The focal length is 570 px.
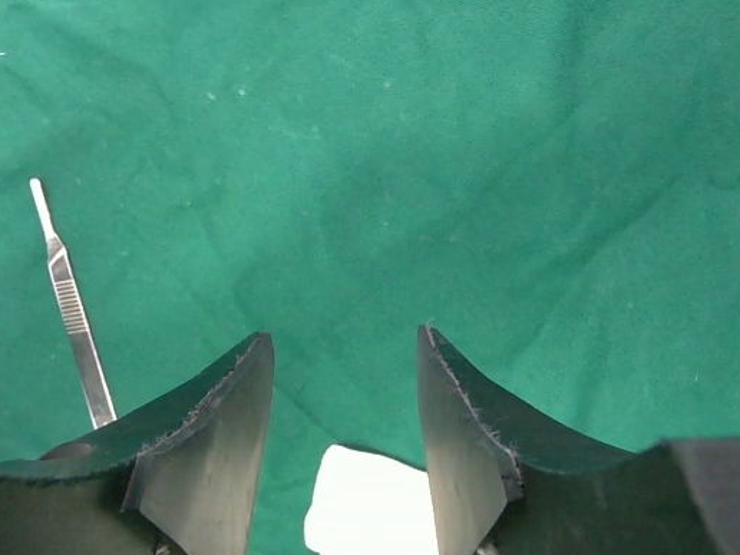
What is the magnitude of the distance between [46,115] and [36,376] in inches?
4.37

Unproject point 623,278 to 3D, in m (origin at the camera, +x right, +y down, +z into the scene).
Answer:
(0.093, 0.001, 0.208)

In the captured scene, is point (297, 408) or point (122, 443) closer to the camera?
point (122, 443)

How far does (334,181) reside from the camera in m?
0.212

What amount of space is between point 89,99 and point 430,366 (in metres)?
0.174

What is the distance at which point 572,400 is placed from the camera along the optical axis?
22.0 centimetres

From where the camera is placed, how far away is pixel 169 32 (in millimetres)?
205

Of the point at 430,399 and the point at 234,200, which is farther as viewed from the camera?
the point at 234,200

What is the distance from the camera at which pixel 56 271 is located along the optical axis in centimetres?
23.1

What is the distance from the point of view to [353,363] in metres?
0.227

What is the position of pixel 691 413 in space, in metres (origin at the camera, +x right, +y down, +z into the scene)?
(0.122, 0.052, 0.216)

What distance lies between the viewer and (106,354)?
0.778 feet

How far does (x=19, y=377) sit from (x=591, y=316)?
240mm

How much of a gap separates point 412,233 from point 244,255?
2.60 inches

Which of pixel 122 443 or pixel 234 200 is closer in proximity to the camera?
pixel 122 443

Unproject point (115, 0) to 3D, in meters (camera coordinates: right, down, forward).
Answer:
(-0.094, -0.102, 0.205)

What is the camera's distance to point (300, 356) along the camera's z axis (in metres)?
0.228

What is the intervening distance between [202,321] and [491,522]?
183 millimetres

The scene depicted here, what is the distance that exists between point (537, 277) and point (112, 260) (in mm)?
167

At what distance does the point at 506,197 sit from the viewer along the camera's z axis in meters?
0.206

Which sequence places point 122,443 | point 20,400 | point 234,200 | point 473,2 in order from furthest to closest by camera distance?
1. point 20,400
2. point 234,200
3. point 473,2
4. point 122,443

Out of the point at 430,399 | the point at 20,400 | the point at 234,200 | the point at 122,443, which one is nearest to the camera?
the point at 122,443

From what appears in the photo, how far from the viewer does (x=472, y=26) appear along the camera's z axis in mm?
194
